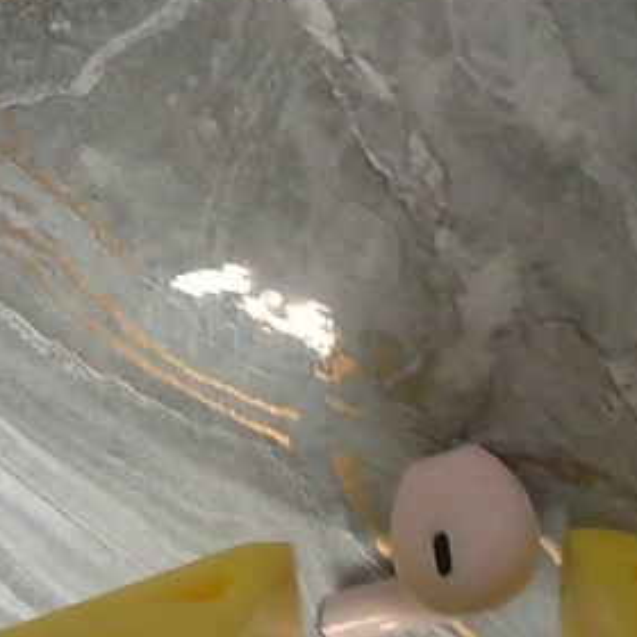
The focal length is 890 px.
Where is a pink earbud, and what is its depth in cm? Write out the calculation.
Position in the image: (460, 533)
Endpoints: (400, 488), (443, 617)
Apparent size = sqrt((443 - 400)^2 + (617 - 488)^2) = 136 px
Physical size: about 1.3 cm
Depth = focal length * physical size / apparent size = 890 * 1.3 / 136 = 8.5 cm
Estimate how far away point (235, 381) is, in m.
0.101
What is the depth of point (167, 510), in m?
0.111
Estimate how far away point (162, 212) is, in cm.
9.8
